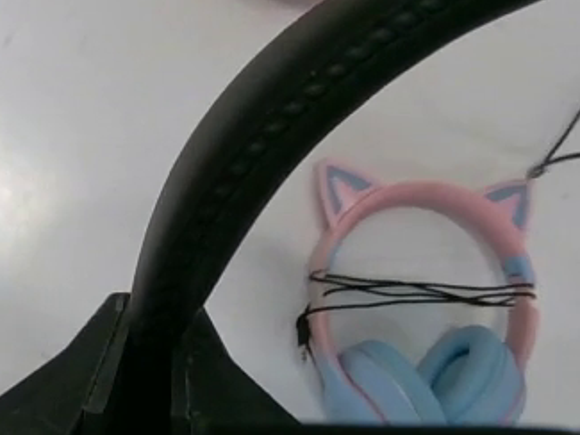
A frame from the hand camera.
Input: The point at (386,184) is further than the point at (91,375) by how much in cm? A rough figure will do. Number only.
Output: 46
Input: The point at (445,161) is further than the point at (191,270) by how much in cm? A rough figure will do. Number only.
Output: 47
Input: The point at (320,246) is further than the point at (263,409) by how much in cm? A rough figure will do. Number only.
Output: 43
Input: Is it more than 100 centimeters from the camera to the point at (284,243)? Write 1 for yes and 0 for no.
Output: 0
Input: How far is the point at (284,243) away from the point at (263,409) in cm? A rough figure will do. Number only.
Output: 43
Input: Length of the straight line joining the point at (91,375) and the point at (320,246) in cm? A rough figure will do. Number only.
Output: 42
